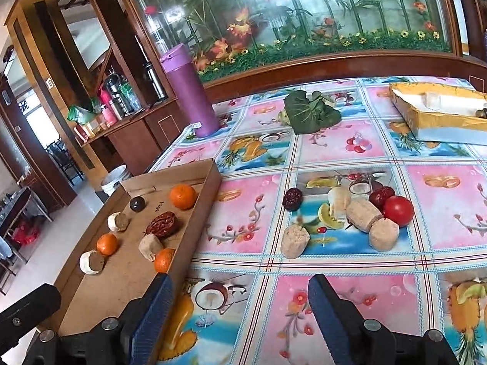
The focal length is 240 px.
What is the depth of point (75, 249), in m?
0.30
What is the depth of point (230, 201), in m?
0.31
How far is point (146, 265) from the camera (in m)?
0.27
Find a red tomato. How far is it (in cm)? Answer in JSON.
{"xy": [397, 207], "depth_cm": 17.9}
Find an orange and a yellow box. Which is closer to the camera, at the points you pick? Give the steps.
Orange: pixel (182, 194), depth ~ 30.7 cm
Yellow box: pixel (430, 126), depth ~ 23.3 cm
Comparison: 23.3 < 30.7
Closer: yellow box
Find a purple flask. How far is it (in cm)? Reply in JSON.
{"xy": [192, 100], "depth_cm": 46.6}
